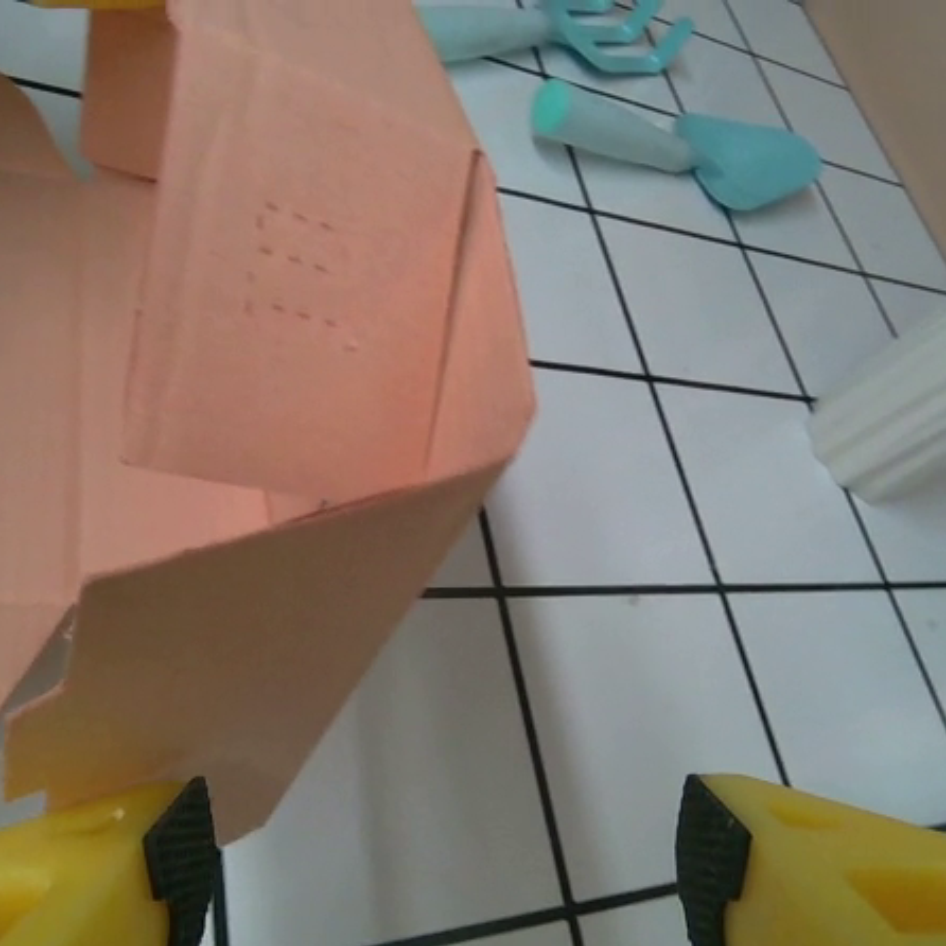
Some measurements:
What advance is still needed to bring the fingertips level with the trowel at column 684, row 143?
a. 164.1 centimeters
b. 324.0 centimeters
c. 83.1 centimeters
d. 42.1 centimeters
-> d
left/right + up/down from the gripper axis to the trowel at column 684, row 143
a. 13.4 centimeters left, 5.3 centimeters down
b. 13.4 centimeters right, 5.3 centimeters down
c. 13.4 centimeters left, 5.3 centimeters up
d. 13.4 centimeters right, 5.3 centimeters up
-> d
